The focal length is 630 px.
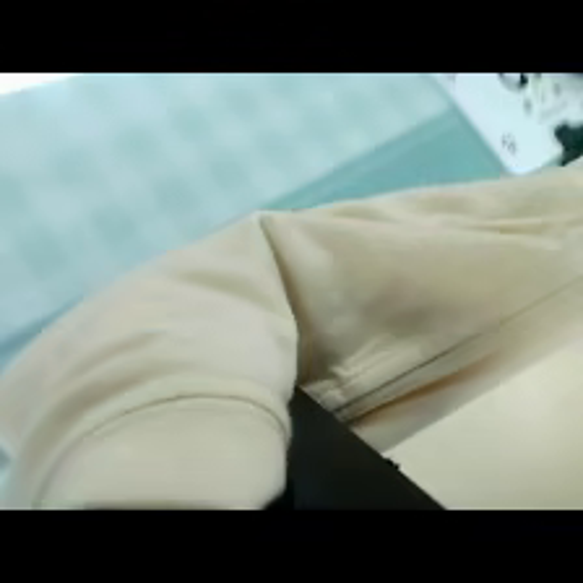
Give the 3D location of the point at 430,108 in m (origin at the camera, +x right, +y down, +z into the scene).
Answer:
(0.214, -0.261, 0.841)

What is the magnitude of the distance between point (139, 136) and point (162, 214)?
0.094 meters

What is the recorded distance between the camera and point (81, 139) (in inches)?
25.06

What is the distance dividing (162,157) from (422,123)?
364mm

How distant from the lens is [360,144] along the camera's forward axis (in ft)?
2.540

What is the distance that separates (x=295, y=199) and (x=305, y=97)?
0.470 feet

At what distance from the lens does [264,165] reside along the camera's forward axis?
0.712 metres

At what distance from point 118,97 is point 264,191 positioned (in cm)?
18.5

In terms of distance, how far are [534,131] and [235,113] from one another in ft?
1.508

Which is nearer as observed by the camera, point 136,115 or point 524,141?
point 136,115

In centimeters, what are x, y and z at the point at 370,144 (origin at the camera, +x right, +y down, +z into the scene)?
(12.4, -19.6, 78.0)

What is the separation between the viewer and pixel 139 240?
62.0cm

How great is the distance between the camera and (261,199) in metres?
0.694

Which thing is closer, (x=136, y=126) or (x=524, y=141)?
(x=136, y=126)

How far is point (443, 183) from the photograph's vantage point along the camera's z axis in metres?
0.805

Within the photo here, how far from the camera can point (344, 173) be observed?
2.464 ft

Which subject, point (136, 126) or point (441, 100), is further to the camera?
point (441, 100)

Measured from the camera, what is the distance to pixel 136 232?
24.48 inches

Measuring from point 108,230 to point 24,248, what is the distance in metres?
0.080

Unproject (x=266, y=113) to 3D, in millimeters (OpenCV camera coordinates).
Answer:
(-6, -223, 739)

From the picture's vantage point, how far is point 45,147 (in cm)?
61.8
